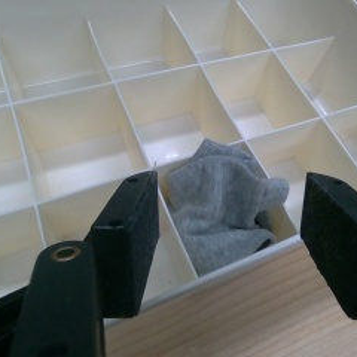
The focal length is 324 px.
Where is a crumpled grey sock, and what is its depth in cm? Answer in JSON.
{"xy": [220, 204], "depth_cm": 16.8}
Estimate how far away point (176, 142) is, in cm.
23.5
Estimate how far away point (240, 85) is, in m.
0.25
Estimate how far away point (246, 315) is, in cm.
18.8
